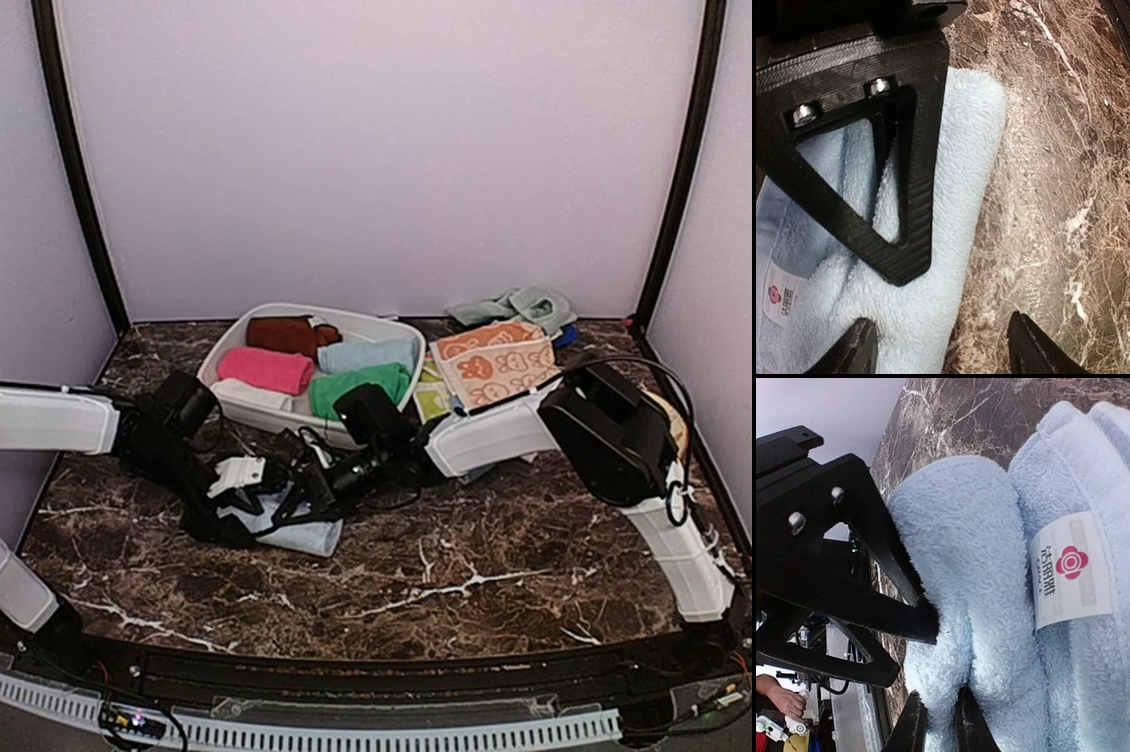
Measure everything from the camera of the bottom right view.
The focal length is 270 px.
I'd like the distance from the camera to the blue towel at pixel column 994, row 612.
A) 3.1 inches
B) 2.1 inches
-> A
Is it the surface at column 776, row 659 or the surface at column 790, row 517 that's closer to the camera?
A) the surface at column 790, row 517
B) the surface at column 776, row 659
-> A
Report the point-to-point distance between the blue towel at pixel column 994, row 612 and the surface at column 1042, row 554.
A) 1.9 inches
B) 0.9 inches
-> B
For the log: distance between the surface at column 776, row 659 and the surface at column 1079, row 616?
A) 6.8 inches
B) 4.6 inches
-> B
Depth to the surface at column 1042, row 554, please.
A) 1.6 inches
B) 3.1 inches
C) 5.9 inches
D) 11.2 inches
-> B
